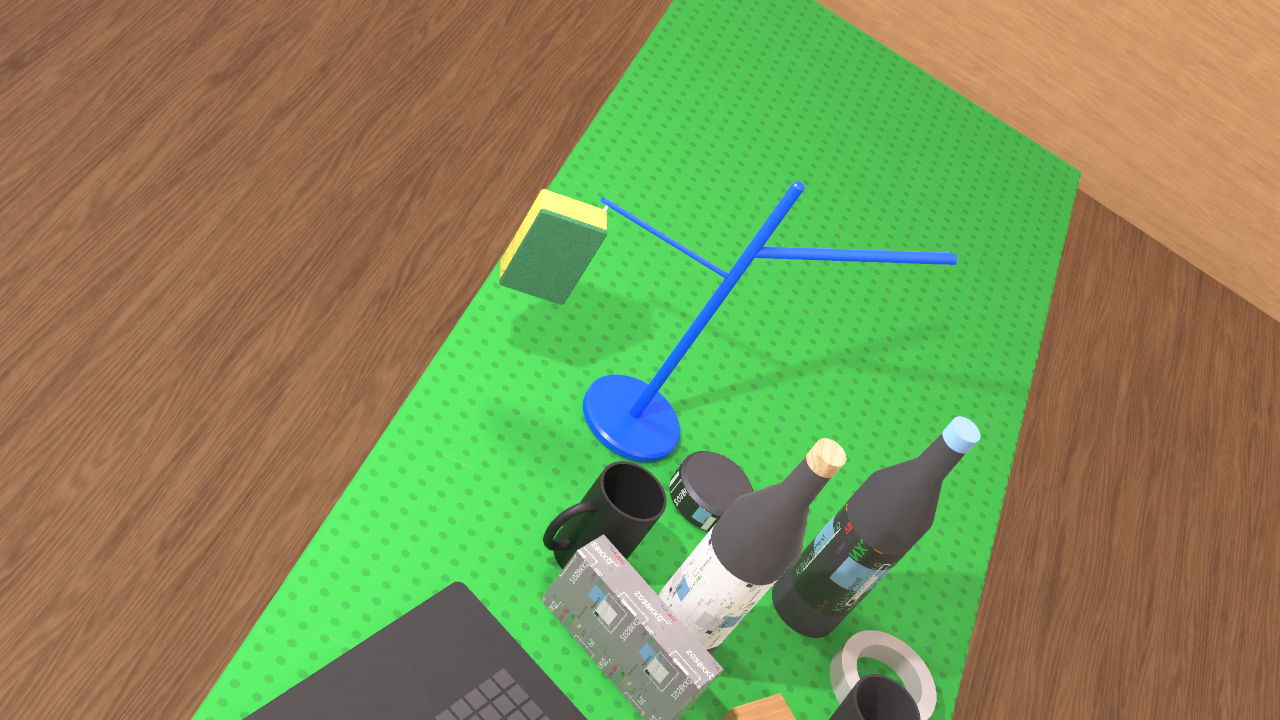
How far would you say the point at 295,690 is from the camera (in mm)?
1546

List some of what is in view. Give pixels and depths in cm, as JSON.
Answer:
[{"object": "bottle", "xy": [748, 549], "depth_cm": 164.2}]

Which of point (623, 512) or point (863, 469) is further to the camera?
point (863, 469)

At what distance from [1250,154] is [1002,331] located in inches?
89.86

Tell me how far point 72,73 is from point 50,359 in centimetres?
66.3

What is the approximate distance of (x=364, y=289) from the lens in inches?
127.14

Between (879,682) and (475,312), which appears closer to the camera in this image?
(879,682)

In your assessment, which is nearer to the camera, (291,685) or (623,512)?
(291,685)

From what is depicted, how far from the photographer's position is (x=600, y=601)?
169.4 centimetres

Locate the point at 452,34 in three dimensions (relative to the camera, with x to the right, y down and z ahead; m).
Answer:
(-0.388, -0.673, 3.827)

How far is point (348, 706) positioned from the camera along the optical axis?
1559mm

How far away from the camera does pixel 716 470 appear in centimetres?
191.8

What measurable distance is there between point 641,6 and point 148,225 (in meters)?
1.514

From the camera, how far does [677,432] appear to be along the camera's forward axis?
1.960 m

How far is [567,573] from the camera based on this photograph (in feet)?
5.608

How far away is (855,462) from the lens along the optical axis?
2082 millimetres

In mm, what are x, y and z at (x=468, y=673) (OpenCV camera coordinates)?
(-152, 277, 1638)

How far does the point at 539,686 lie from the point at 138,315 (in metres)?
1.523
